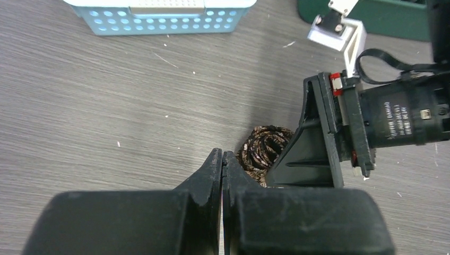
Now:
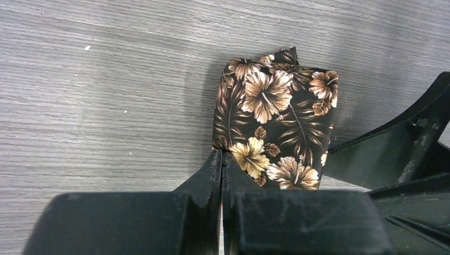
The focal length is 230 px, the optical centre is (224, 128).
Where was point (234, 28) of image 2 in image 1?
[236, 111]
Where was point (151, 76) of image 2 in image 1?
[194, 131]
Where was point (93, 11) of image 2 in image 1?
[172, 101]
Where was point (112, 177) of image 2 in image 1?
[166, 184]
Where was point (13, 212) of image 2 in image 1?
hidden
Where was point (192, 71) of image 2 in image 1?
[214, 130]
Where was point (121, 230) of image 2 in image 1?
on the gripper
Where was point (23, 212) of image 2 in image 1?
hidden
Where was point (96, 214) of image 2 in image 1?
on the gripper
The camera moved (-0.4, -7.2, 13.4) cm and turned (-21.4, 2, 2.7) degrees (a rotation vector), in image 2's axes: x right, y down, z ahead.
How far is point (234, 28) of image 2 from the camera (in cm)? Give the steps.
In image 1: (236, 111)
Lens distortion: small
With the camera's turn undone = (236, 111) rotated by (21.4, -2, -2.7) degrees = (226, 17)
Shift in y = 17 - 28 = -11 px
Pixels from centre = 17 - 128 = -111 px
Depth = (focal length * move down - pixels from centre * move ahead) / shift = (230 * (-7.2) - (-111) * 13.4) / (-11) = (-1656 - (-1487.4)) / (-11) = -168.6 / (-11) = 15.3 cm
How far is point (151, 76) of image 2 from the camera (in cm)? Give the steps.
In image 1: (194, 131)
Lens distortion: small
With the camera's turn undone = (194, 131) rotated by (21.4, -2, -2.7) degrees = (181, 43)
Shift in y = 43 - 76 = -33 px
Pixels from centre = 43 - 128 = -85 px
Depth = (focal length * move down - pixels from centre * move ahead) / shift = (230 * (-7.2) - (-85) * 13.4) / (-33) = (-1656 - (-1139)) / (-33) = -517 / (-33) = 15.7 cm
